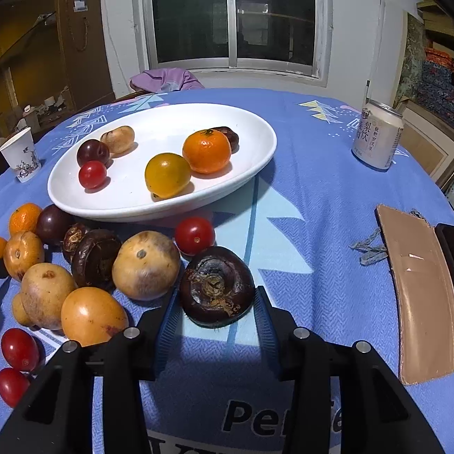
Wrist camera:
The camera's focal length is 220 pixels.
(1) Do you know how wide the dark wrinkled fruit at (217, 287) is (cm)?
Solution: 4.2 cm.
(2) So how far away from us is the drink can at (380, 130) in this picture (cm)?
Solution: 18.8 cm.
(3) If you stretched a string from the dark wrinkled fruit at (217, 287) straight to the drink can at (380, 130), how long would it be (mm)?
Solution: 273 mm.
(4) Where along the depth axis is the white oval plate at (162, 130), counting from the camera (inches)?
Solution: 11.2 in.
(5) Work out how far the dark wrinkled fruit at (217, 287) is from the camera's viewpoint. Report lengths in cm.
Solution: 11.3 cm.
